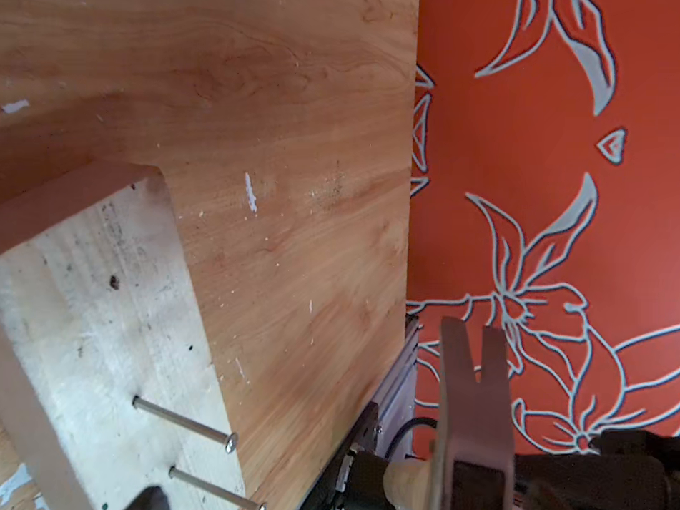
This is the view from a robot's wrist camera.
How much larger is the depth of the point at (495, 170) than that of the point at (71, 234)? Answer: 53.6 cm
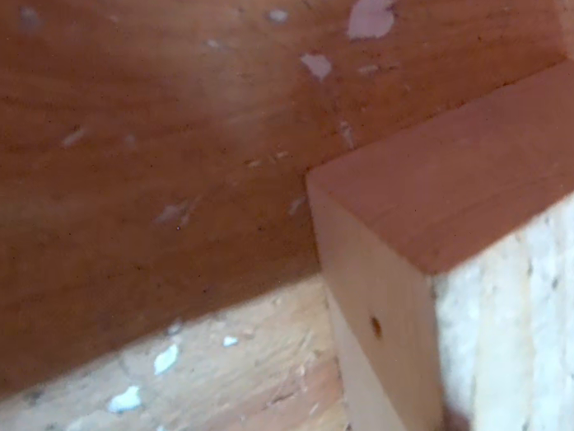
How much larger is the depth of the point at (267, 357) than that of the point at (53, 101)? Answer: 3.5 cm
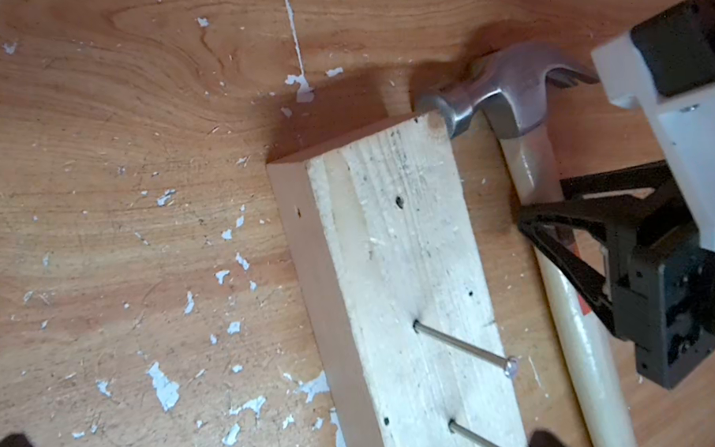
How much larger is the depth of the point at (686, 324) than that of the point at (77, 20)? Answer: 7.8 cm
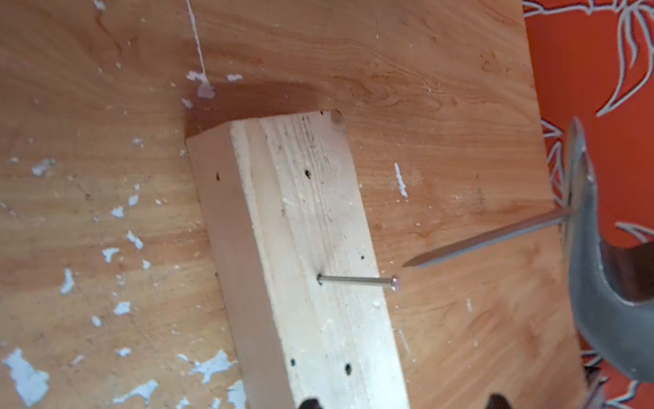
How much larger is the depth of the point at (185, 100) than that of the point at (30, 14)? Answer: 4.3 cm
